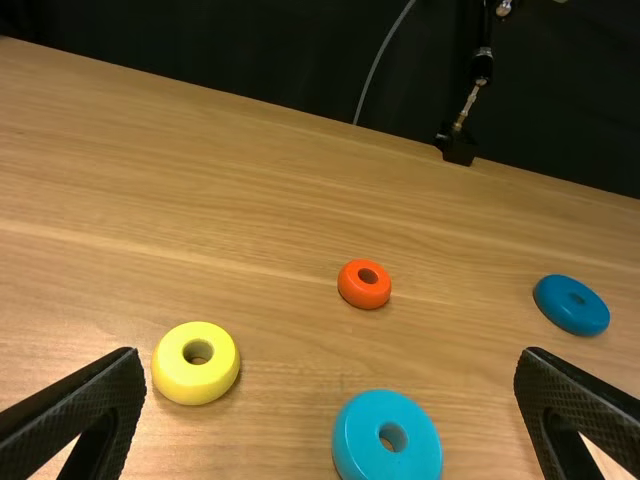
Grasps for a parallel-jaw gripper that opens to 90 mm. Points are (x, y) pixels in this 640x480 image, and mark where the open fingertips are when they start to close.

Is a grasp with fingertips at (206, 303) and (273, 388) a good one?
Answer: No

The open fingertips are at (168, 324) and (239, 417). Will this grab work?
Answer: Yes

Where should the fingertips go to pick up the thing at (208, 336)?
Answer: [[132, 369], [255, 372]]

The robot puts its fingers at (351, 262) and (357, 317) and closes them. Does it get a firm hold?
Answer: Yes

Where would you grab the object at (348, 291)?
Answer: [[326, 272], [399, 307]]

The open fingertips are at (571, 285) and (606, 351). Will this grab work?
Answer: Yes

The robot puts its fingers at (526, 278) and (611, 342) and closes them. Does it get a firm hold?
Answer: Yes

